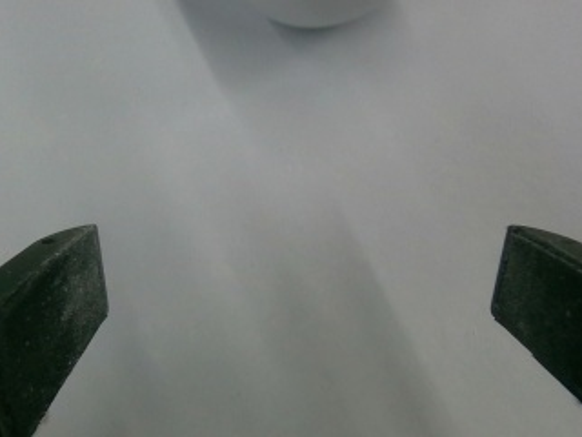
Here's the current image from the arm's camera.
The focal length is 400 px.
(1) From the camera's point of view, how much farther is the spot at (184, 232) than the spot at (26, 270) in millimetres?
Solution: 84 mm.
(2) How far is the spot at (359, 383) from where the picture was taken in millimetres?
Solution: 142 mm.
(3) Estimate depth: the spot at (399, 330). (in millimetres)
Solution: 146 mm.
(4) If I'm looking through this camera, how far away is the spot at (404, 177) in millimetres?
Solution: 159 mm.
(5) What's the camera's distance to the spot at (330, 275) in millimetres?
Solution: 149 mm.
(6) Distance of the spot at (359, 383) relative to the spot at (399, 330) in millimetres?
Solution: 24 mm.
